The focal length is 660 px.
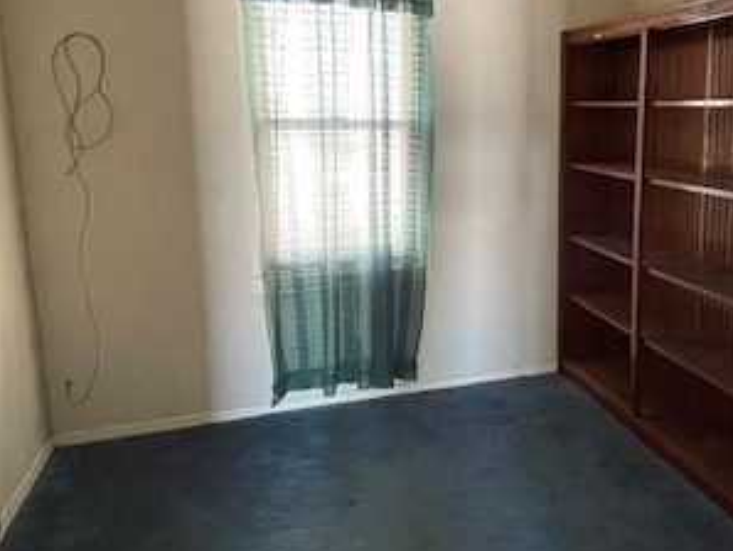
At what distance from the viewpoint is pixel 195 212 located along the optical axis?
3106 mm

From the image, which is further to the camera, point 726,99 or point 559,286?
point 559,286

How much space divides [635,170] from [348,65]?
1348 mm

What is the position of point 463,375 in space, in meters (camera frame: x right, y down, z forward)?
(0.54, 0.51, 3.53)

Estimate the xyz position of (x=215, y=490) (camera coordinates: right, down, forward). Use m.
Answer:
(-0.53, 0.80, 2.80)

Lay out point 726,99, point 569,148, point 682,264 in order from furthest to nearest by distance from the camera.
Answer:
point 569,148 → point 682,264 → point 726,99

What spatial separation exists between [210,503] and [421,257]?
133 centimetres

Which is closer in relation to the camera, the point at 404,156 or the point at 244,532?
the point at 244,532

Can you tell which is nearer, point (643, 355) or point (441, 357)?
point (643, 355)

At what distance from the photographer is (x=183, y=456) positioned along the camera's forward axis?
3080 mm

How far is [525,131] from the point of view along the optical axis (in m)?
3.24

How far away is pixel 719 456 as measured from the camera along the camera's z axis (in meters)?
2.49

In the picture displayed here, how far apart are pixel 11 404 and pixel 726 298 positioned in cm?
263

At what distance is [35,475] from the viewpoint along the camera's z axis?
9.82 ft

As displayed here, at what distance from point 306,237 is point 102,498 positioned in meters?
1.24

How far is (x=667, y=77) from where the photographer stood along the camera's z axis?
9.34ft

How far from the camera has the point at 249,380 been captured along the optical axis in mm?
3335

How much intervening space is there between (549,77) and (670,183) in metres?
1.05

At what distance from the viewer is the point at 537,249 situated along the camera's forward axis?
11.3 feet

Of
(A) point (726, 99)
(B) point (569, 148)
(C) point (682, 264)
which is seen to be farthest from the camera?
(B) point (569, 148)

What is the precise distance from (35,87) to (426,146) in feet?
5.13

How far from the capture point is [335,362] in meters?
3.28

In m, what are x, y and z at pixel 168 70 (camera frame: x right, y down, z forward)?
(-0.79, -0.87, 2.93)
